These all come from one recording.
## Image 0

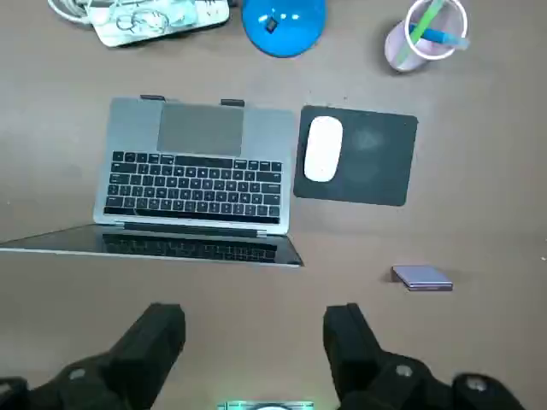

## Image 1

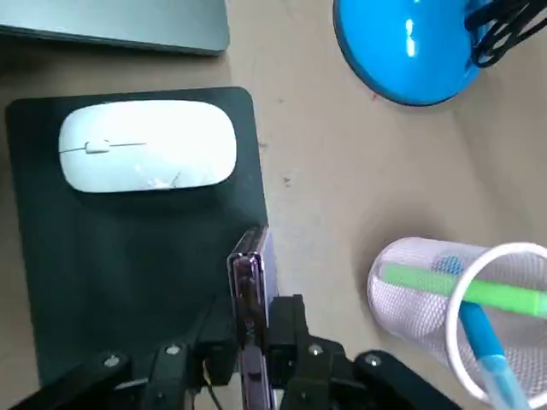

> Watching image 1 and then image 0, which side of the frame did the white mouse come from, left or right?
left
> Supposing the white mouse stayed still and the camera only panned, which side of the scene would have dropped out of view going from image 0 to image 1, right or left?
left
